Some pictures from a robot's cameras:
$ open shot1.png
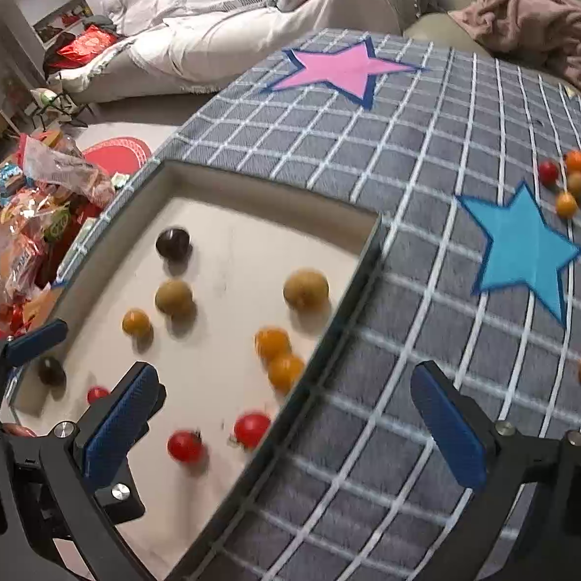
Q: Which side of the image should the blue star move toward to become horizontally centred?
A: left
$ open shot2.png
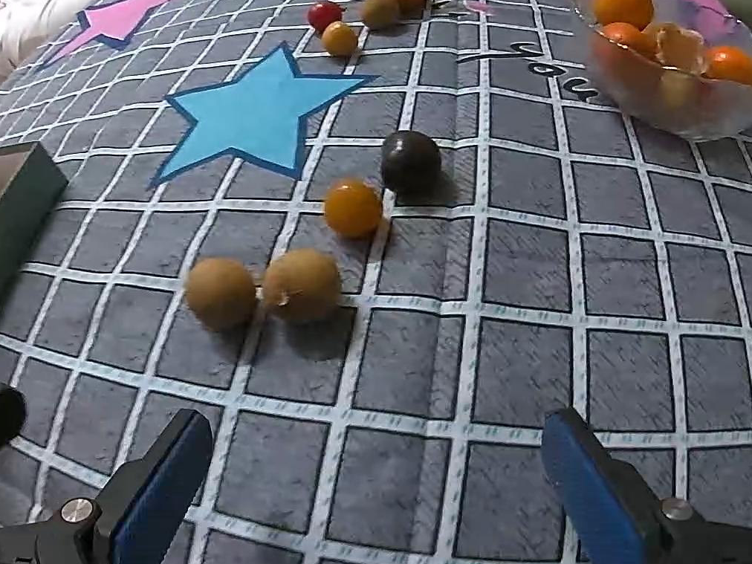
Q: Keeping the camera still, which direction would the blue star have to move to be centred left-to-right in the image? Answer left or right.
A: right
